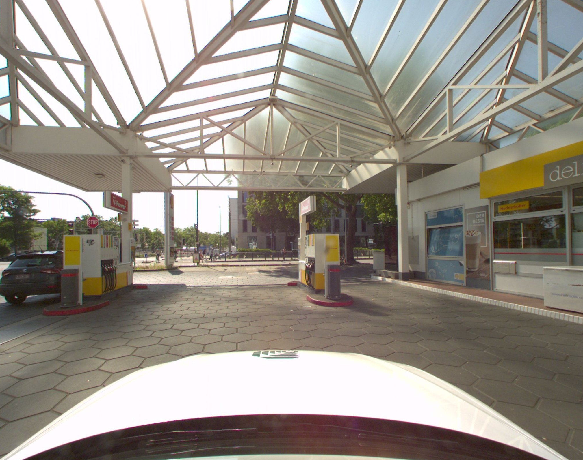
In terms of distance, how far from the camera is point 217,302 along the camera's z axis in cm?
772

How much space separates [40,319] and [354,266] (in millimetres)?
20581

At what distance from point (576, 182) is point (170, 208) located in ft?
72.2

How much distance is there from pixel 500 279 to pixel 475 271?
0.83 m

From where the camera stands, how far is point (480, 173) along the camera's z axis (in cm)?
914

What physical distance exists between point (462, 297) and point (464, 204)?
3392 mm

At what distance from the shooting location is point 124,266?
9117 millimetres

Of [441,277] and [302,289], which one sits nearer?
[302,289]

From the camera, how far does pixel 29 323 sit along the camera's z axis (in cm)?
535

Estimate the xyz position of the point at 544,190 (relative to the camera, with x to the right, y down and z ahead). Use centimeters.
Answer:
(638, -96, 768)

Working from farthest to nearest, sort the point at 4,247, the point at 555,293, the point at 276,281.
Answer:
the point at 4,247 → the point at 276,281 → the point at 555,293

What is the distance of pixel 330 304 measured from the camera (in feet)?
24.0

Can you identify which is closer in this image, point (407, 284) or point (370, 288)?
point (370, 288)

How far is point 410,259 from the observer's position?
13.0 meters

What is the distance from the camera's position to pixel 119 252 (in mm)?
9060

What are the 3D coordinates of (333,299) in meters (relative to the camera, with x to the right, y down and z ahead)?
(1.07, 1.84, 7.44)

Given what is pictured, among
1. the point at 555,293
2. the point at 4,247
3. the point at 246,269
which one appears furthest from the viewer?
the point at 4,247

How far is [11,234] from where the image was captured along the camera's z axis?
167ft

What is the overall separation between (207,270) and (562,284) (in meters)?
18.2

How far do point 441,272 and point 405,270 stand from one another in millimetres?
1297

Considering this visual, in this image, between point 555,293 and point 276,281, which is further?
point 276,281

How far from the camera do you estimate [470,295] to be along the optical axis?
8268 mm

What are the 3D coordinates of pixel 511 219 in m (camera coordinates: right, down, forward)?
(6.37, -0.26, 8.70)
